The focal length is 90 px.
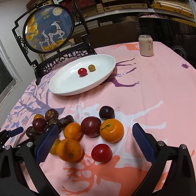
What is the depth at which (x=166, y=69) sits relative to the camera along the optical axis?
23.3cm

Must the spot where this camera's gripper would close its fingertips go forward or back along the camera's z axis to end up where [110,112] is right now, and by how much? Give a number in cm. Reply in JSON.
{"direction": "forward", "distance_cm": 4.3}

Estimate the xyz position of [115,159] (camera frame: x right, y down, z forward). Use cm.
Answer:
(2.9, 9.9, 12.5)

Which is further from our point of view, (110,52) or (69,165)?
(110,52)

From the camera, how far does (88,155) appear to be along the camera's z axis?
141mm

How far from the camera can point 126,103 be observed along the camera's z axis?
20.0 cm

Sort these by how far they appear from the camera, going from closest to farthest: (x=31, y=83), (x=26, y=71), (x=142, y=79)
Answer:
(x=142, y=79) < (x=31, y=83) < (x=26, y=71)

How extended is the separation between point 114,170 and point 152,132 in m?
0.092

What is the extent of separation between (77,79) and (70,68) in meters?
0.117

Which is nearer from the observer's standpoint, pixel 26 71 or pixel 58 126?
pixel 58 126

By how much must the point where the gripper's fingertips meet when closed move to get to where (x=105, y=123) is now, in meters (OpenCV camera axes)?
(0.014, 0.004, 0.014)

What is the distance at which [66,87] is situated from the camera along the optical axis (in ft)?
1.010

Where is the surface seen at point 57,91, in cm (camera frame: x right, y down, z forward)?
(-13.7, -2.4, 29.7)

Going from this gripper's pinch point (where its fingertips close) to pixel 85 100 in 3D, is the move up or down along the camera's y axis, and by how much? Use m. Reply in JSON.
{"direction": "up", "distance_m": 0.029}

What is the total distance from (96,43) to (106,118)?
1147mm

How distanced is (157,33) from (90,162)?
1.520 m

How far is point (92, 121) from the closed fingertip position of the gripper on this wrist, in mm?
28

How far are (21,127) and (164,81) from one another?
433mm

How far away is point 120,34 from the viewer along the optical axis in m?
0.899

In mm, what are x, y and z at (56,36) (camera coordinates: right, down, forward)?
(-224, -340, 388)

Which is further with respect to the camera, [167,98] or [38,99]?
[38,99]

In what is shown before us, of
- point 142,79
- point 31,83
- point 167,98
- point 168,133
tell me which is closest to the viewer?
point 168,133

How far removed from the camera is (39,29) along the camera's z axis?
0.325 metres

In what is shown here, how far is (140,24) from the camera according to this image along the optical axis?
73.6 cm

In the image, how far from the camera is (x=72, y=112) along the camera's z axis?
0.228 metres

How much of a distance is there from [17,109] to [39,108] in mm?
224

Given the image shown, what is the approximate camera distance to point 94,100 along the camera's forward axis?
23.6 cm
